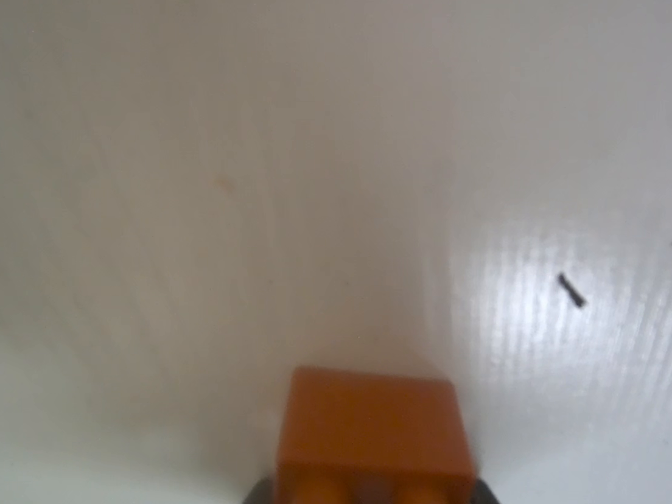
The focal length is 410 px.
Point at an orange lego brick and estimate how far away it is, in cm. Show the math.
Location: (375, 467)
Opposite edges: (275, 480), (469, 499)
Size in pixels = sqrt((469 - 275)^2 + (499 - 480)^2) = 195 px
True size ≈ 3.2 cm
Depth = focal length * true size / size in pixels = 410 * 3.2 / 195 = 6.7 cm
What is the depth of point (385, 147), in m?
0.055
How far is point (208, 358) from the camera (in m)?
0.071
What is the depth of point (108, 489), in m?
0.088
